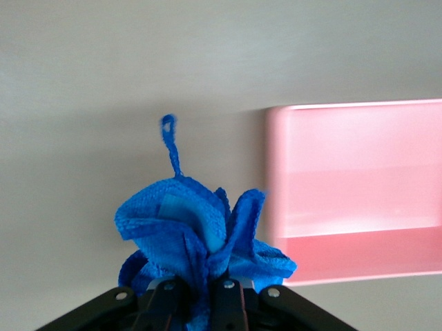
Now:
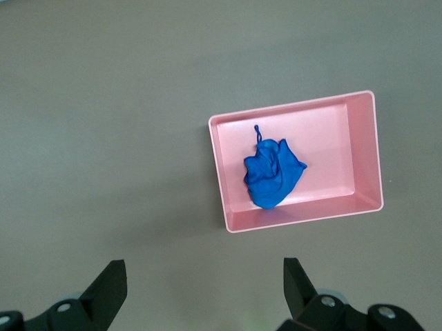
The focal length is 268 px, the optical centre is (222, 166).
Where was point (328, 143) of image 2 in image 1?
[426, 157]
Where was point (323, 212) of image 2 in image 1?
[411, 259]
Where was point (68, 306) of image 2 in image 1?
on the gripper
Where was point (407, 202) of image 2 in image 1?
out of view
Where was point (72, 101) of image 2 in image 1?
[18, 37]
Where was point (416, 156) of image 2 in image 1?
out of view
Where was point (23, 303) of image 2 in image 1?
out of view
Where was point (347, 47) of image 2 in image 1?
out of view
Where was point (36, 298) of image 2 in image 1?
out of view
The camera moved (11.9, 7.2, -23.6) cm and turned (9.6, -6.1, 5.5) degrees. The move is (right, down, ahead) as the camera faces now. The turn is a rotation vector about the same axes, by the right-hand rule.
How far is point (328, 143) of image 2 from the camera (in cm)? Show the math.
Match in image 1: (426, 157)
Lens distortion: small
Without the rotation = (426, 157) rotated by (-9.6, 6.1, -5.5) degrees = (476, 180)
Shift in x = 476 − 328 = 148 px
Pixels from centre = 476 − 222 = 254 px
Depth = (focal length × move right − pixels from centre × move ahead) ÷ shift = (268 × 11.9 − 254 × (-23.6)) ÷ 148 = (3189.2 − (-5994.4)) ÷ 148 = 9183.6 ÷ 148 = 62.1 cm
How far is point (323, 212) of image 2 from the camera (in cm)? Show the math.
Match in image 1: (411, 259)
Lens distortion: small
Without the rotation = (411, 259) rotated by (-9.6, 6.1, -5.5) degrees = (487, 301)
Shift in x = 487 − 323 = 164 px
Pixels from centre = 487 − 222 = 265 px
Depth = (focal length × move right − pixels from centre × move ahead) ÷ shift = (268 × 11.9 − 265 × (-23.6)) ÷ 164 = (3189.2 − (-6254)) ÷ 164 = 9443.2 ÷ 164 = 57.6 cm
